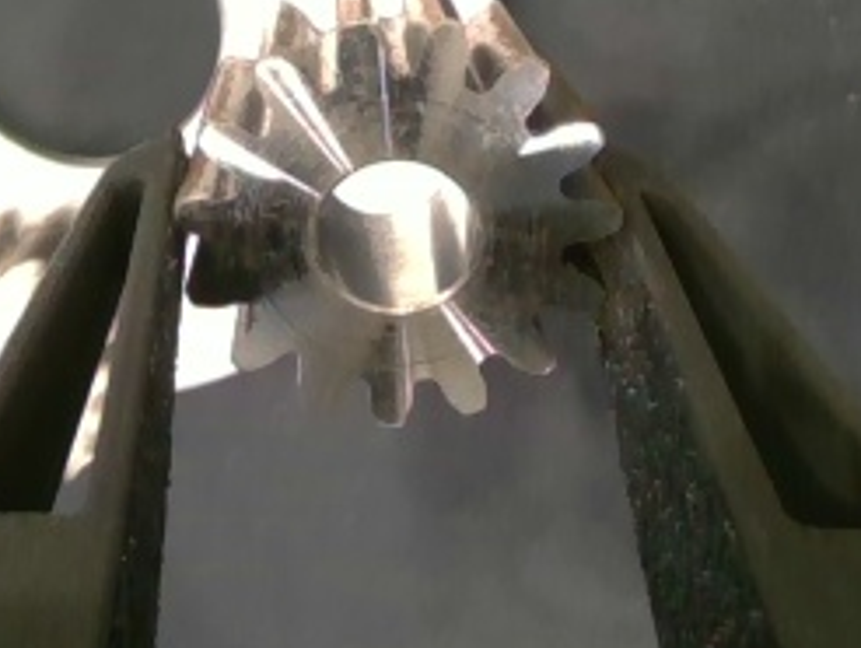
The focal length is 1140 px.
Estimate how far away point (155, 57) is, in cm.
19.7
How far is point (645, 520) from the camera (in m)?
0.099
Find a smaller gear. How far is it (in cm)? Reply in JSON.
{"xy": [383, 218], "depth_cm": 10.7}
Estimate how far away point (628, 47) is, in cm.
20.3
